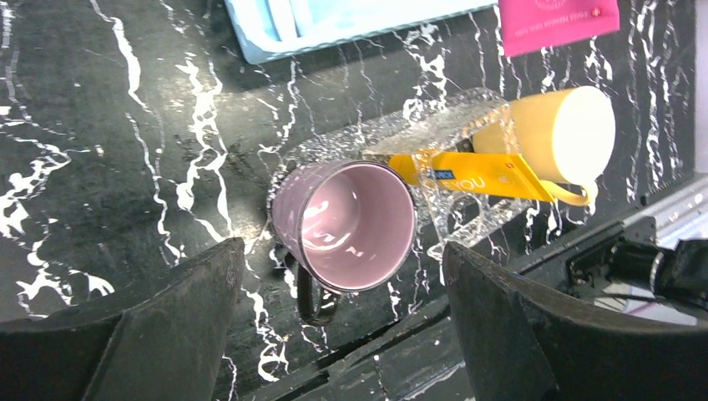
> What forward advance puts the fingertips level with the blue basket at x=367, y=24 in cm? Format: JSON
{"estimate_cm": 15.7}
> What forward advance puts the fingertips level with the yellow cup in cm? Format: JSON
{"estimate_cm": 15.3}
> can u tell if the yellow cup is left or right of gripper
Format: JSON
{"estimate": "right"}
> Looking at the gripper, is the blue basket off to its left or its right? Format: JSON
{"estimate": "right"}
